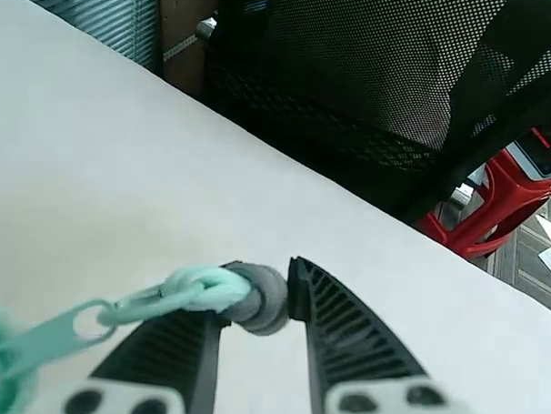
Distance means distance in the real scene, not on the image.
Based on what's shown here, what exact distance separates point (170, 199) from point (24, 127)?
13.2 centimetres

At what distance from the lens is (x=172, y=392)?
3.03 inches

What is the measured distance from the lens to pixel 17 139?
336mm

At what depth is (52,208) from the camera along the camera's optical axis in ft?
1.029

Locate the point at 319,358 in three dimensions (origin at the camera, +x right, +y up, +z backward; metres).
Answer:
(0.010, -0.033, -0.089)

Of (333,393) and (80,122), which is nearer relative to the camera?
(333,393)

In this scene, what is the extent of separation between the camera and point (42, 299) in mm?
279

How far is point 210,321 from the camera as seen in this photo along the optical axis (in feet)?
0.348

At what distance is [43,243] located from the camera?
0.978 feet

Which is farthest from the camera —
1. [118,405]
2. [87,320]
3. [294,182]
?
[294,182]

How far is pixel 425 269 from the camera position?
0.391m

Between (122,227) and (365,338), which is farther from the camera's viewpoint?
(122,227)

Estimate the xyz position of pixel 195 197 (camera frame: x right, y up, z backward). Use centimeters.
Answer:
(-6.9, 0.8, -35.6)

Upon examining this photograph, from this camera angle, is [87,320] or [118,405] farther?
[87,320]

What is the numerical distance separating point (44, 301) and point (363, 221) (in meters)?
0.273

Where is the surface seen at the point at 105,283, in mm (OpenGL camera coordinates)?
(-121, -54, -297)

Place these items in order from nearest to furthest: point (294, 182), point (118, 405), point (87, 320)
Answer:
point (118, 405), point (87, 320), point (294, 182)

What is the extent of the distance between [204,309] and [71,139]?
0.978 ft

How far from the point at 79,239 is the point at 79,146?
88mm

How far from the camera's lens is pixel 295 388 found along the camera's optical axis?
0.297 m

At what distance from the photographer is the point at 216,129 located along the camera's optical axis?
40.5 centimetres

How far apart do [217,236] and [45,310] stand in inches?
5.16

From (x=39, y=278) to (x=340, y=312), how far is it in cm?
25.3
